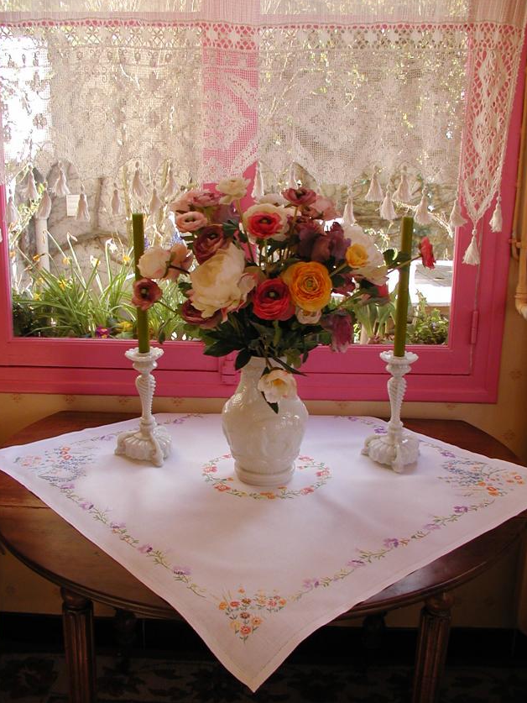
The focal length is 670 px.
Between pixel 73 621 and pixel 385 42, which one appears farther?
pixel 385 42

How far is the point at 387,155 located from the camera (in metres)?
1.54

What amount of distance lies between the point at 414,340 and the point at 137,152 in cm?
89

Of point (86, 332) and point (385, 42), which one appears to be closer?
point (385, 42)

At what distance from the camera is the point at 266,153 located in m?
1.56

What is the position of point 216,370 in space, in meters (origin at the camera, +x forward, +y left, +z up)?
(1.81, 0.13, -0.05)

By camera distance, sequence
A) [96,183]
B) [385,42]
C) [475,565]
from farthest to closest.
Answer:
[96,183]
[385,42]
[475,565]

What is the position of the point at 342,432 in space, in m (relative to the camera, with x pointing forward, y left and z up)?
(1.65, -0.19, -0.20)

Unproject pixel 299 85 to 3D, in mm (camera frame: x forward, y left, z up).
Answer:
(1507, -80, 594)

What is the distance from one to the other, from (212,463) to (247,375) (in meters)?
0.27

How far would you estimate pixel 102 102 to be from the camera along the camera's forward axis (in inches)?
60.4

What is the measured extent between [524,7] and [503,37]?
0.07 m

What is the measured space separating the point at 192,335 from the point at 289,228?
0.27 meters

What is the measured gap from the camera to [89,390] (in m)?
1.82

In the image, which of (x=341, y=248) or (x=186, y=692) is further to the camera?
(x=186, y=692)

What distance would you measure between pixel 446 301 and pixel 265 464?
793 millimetres

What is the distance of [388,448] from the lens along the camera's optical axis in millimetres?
1449

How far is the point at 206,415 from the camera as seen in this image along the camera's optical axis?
1.78 m

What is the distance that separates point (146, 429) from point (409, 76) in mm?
975

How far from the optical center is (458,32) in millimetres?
1479

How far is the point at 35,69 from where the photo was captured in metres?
1.52

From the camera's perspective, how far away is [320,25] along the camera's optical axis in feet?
4.85

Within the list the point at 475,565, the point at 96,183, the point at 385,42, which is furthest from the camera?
the point at 96,183
